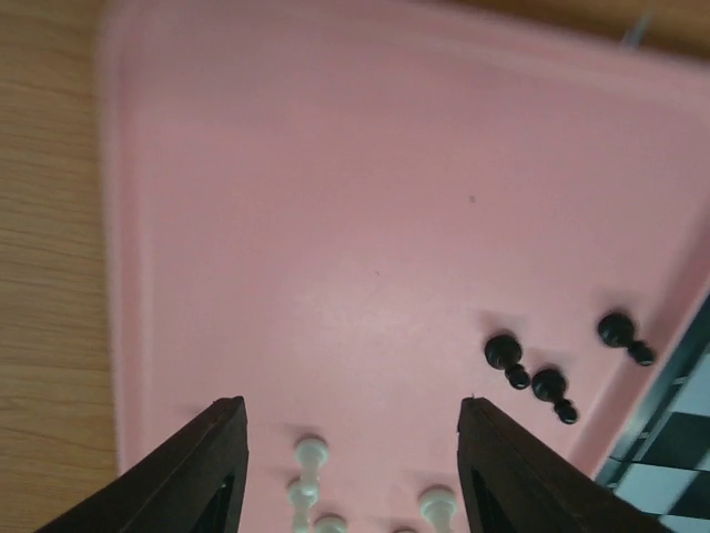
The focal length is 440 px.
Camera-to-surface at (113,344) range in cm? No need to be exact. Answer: 19 cm
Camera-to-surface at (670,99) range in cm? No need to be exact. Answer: 15 cm
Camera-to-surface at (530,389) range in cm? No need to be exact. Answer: 20 cm
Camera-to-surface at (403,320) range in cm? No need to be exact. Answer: 18 cm
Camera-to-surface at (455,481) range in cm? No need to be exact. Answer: 23 cm
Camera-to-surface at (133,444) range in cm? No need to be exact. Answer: 20 cm
